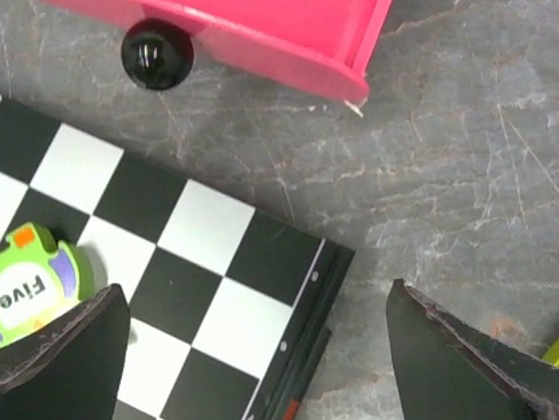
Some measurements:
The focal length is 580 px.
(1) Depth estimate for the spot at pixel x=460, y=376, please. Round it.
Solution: That's 9 cm.
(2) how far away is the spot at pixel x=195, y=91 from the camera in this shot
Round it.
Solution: Looks like 33 cm.
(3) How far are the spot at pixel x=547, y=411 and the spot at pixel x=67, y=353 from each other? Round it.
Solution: Around 8 cm.
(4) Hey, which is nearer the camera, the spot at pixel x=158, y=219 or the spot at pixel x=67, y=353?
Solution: I'd say the spot at pixel x=67, y=353.
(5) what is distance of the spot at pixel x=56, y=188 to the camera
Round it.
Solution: 28 cm from the camera.
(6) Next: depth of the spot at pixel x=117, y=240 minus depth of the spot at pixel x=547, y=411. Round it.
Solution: Around 20 cm deeper.
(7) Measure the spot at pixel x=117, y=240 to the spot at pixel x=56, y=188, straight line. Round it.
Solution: Approximately 4 cm.
